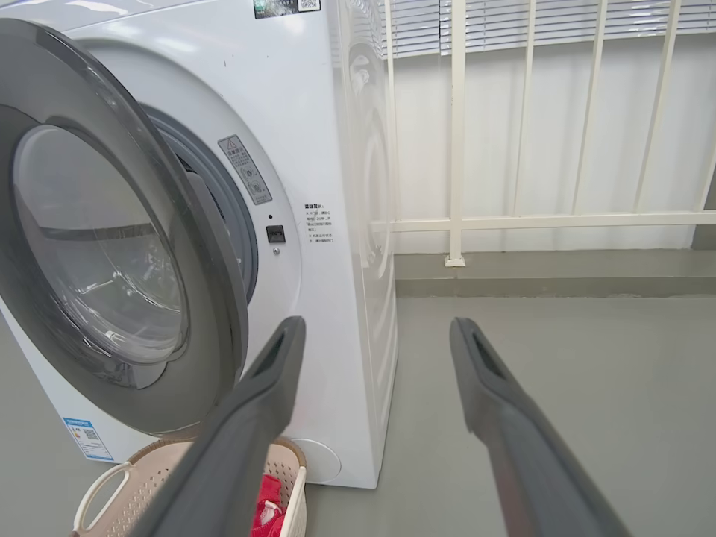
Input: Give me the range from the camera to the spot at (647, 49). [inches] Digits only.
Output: 43.5
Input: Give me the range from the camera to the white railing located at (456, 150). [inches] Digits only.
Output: 49.2
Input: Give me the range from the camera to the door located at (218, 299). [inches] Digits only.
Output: 13.1
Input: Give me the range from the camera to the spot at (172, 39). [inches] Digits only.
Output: 15.6
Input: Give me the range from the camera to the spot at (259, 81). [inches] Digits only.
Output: 15.6
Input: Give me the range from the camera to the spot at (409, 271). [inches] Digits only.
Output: 54.6
